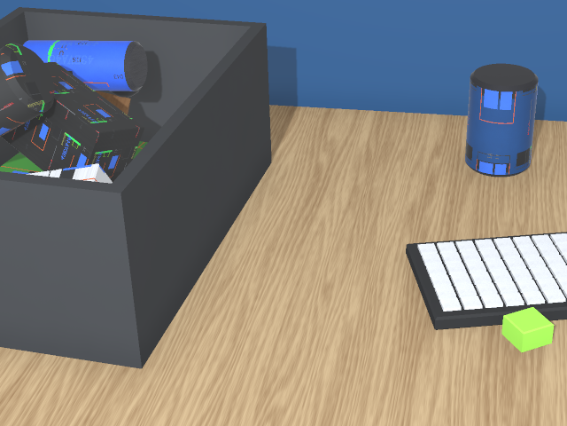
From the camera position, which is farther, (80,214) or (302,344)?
(302,344)

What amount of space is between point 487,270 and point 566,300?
0.266ft

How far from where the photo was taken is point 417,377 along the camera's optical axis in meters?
0.870

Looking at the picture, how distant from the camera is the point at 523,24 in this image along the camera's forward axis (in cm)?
125.2

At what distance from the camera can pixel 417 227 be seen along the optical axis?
1.085 m

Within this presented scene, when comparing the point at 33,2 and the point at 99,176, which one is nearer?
the point at 99,176

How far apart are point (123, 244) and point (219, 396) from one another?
148 mm

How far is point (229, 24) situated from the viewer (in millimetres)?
1142

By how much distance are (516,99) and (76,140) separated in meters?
0.471

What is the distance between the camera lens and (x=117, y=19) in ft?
3.852

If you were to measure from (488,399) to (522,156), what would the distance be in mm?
400

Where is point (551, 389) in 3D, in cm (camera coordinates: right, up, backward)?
(21.9, -14.3, -85.2)

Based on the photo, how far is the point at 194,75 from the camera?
3.879 ft

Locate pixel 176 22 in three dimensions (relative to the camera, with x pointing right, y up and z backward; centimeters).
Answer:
(-11.8, 21.0, -115.6)

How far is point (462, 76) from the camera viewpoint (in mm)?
1300

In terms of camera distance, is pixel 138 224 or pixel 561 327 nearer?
pixel 138 224

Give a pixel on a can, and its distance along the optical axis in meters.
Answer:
[500, 119], 1.138 meters

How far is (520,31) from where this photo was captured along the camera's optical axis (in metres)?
1.257
